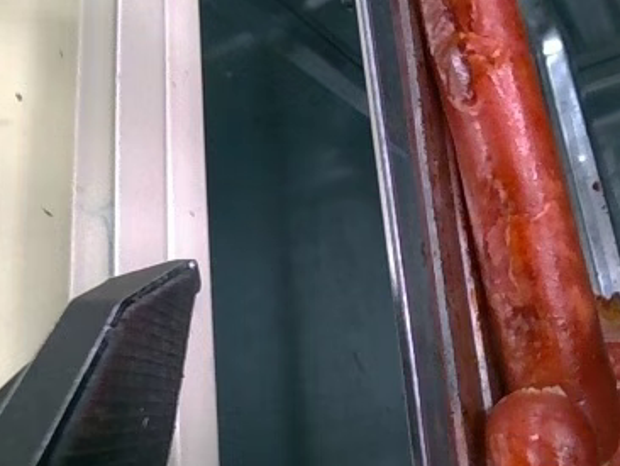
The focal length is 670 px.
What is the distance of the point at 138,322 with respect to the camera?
7.8 cm

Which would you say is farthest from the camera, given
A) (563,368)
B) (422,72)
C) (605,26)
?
(605,26)

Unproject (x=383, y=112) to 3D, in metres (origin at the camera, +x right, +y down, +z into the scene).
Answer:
(0.013, -0.021, 0.115)

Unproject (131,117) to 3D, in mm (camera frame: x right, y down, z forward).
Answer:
(-34, -22, 127)

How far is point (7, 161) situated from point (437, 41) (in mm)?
100

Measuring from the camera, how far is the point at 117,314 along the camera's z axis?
76mm

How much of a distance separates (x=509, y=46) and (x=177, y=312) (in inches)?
2.86

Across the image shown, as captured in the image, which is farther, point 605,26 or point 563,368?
point 605,26

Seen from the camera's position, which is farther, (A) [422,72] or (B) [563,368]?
(A) [422,72]

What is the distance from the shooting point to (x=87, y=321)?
7.5 centimetres

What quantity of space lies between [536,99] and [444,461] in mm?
63

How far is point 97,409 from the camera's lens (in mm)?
67

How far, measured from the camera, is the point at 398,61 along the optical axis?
0.122m

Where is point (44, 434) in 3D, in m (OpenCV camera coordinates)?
(-0.024, 0.018, 0.061)

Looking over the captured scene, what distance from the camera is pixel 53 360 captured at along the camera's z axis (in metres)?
0.070

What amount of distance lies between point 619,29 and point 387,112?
17.1cm

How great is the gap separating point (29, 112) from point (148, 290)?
0.100 meters

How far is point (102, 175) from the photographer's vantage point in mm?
122

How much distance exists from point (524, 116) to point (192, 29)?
7.8 cm

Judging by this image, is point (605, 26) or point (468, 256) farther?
point (605, 26)

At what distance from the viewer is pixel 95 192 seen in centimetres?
12.2

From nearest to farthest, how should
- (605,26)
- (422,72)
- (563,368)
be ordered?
(563,368)
(422,72)
(605,26)

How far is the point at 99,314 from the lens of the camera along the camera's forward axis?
0.076m
